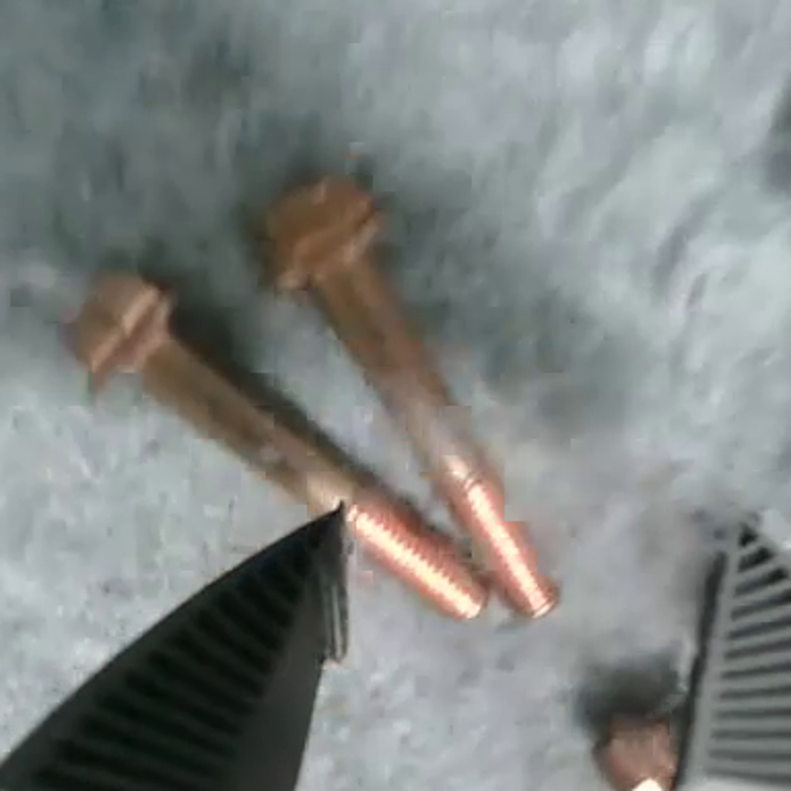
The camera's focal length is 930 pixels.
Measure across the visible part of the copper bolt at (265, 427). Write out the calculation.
Real size ~ 6.5 cm
Edges: (83, 309), (451, 548)
Apparent size = sqrt((451 - 83)**2 + (548 - 309)**2) = 439 px
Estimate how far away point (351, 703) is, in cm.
15.5
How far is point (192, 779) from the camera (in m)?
0.086
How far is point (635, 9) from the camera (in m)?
0.126
